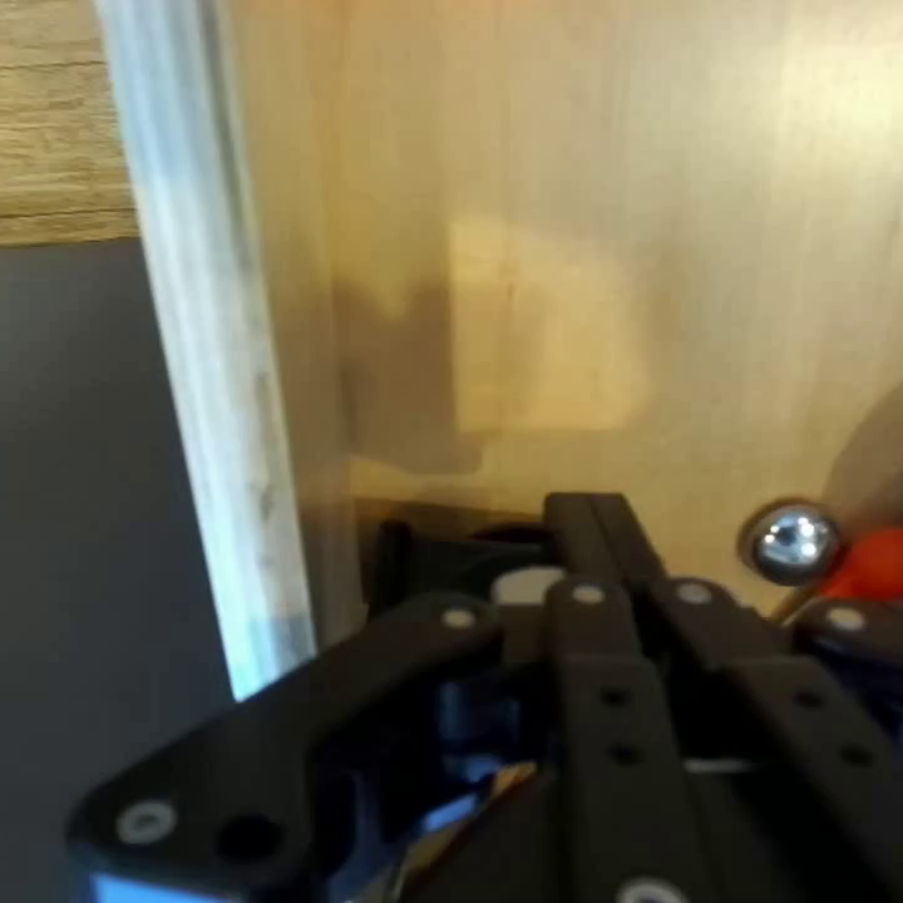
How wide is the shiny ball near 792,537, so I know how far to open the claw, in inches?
Somewhere near 0.8 in.
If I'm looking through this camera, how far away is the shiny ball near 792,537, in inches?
About 8.5 in from the camera.
